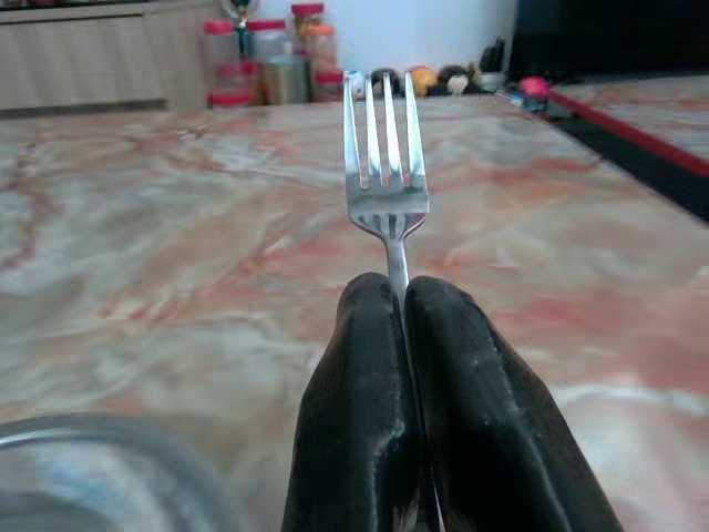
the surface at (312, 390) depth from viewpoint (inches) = 2.7
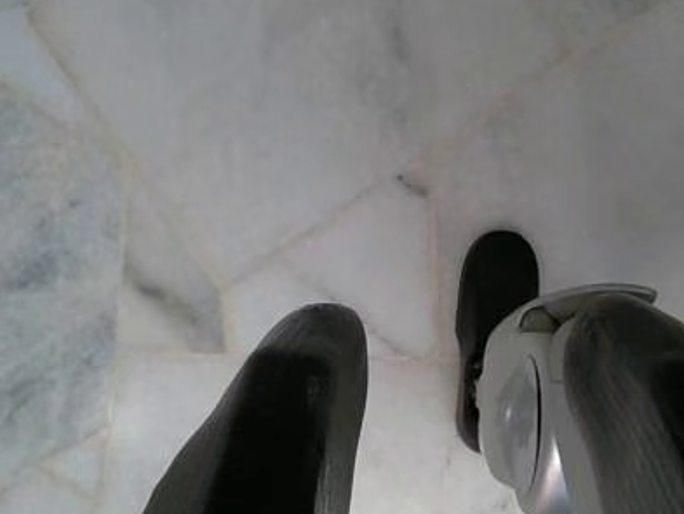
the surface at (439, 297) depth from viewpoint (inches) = 25.3
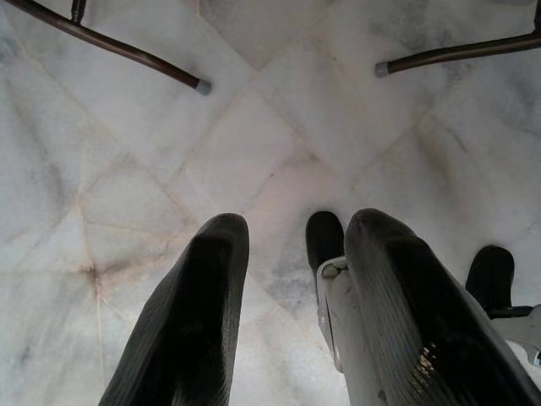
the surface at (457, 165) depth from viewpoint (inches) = 25.7
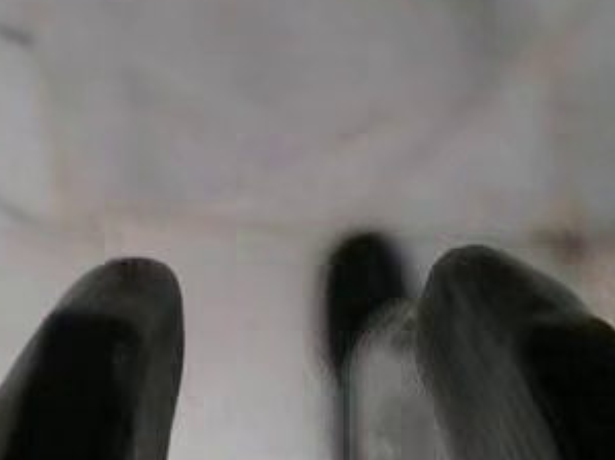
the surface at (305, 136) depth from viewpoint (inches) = 25.9
